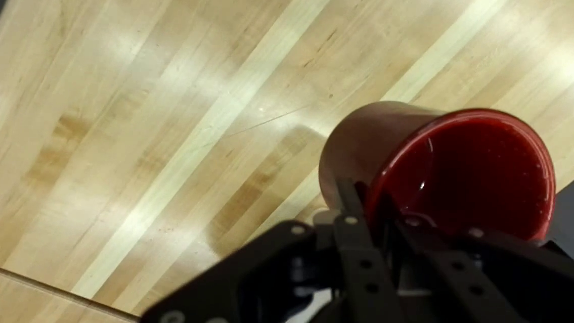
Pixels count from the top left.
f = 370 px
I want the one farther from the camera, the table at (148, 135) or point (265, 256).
the table at (148, 135)

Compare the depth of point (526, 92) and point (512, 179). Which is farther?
point (526, 92)

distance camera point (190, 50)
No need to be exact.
13 inches

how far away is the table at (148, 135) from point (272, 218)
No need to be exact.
7 inches

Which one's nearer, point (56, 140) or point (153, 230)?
point (56, 140)

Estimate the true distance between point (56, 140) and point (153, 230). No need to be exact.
5 inches

